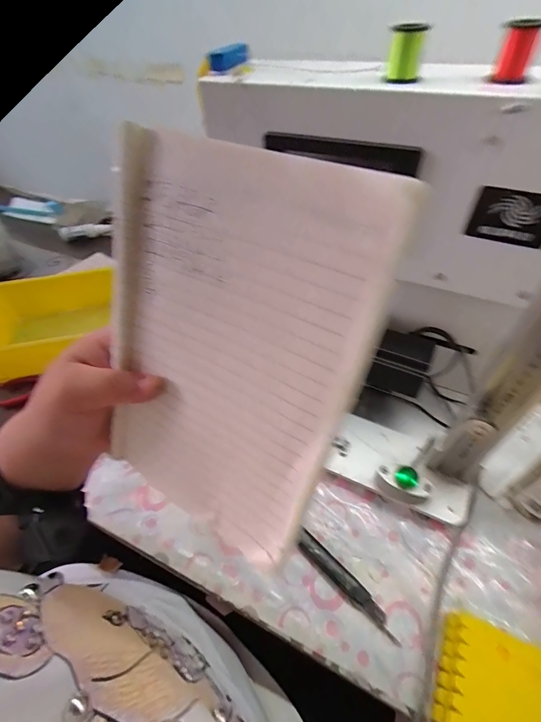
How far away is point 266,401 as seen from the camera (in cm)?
17.2

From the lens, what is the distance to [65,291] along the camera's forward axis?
1.995 ft

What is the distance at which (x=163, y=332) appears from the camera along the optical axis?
0.194m

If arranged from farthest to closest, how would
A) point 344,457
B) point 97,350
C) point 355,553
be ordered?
point 344,457 → point 355,553 → point 97,350

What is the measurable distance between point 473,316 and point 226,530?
0.319 m

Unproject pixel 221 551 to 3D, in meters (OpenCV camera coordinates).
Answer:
(-0.052, 0.202, 0.368)

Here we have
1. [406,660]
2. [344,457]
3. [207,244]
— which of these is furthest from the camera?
[344,457]

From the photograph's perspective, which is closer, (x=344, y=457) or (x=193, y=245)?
(x=193, y=245)

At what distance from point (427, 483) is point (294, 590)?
0.174 m

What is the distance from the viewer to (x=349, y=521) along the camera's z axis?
38.4 centimetres

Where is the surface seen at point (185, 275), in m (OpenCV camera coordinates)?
(-0.043, -0.043, 0.176)

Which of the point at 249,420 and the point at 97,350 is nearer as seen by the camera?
the point at 249,420

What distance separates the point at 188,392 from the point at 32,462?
129 mm

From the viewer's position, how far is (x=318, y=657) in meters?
0.312

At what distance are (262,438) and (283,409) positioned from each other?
0.022 metres

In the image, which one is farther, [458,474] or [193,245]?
[458,474]

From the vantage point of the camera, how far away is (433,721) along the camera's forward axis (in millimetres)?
276

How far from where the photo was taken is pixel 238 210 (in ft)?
0.490

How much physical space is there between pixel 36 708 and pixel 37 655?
0.026 meters

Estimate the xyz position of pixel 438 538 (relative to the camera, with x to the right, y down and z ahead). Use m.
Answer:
(0.177, 0.187, 0.365)

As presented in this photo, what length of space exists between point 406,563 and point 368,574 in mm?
40

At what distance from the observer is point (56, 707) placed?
177 mm

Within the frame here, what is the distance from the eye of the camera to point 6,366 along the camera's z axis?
20.26 inches
